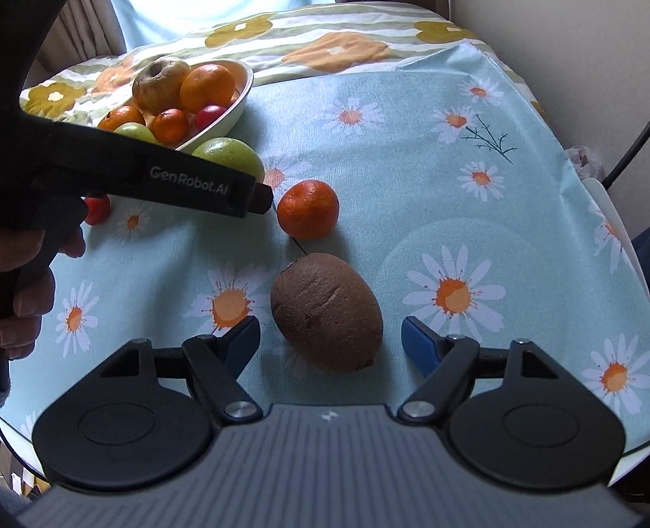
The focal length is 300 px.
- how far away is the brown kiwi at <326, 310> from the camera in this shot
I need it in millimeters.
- 135 mm from the camera.
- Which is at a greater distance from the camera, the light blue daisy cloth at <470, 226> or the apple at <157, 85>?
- The more distant is the apple.
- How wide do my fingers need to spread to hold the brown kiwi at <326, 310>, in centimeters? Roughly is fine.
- roughly 6 cm
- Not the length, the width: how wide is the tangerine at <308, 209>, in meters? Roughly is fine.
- It's about 0.04 m across.
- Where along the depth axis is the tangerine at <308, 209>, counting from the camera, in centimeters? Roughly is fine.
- 17 cm from the camera.
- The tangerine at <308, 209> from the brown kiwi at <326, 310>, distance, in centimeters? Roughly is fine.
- approx 6 cm
